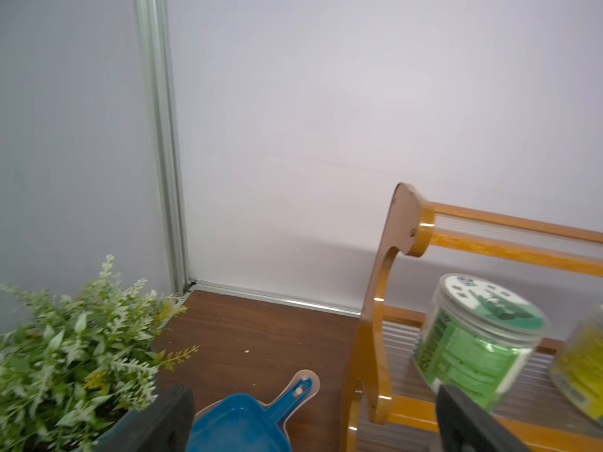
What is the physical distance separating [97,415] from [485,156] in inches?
24.02

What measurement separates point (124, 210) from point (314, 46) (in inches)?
16.84

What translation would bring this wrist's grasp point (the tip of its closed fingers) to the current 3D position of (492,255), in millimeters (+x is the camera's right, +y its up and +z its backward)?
(139, 35, -90)

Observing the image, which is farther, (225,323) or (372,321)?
(225,323)

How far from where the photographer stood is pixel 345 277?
0.58 m

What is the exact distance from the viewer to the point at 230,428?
28.7 centimetres

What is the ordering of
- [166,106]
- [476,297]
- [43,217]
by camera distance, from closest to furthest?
1. [476,297]
2. [43,217]
3. [166,106]

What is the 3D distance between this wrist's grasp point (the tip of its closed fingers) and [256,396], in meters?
0.32

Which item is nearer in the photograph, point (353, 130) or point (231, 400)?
point (231, 400)

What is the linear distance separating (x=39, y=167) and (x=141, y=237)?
202 millimetres

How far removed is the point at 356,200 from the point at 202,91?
34.0cm

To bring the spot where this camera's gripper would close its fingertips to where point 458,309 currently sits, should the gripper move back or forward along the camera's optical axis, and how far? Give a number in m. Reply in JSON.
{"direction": "forward", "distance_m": 0.110}

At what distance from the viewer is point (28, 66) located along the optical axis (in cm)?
32.6

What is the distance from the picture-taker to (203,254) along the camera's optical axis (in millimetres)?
617

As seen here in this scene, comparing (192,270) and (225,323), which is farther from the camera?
(192,270)

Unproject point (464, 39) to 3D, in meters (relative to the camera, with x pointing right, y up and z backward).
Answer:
(0.253, 0.269, -0.398)

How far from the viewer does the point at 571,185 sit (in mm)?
439

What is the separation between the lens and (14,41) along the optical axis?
1.027ft

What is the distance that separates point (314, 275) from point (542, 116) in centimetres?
49.6

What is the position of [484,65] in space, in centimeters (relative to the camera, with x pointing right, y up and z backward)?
(29.0, 23.7, -40.3)

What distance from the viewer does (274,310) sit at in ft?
1.70

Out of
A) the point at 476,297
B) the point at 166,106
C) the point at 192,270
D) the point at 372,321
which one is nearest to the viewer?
the point at 476,297

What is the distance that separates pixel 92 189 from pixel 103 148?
63mm

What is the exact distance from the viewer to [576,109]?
1.318 feet

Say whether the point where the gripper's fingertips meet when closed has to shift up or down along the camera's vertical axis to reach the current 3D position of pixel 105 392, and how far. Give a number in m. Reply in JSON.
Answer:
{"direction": "down", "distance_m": 0.069}

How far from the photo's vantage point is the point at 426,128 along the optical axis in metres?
0.45

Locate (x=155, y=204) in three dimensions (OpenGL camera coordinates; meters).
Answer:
(-0.303, 0.040, -0.543)
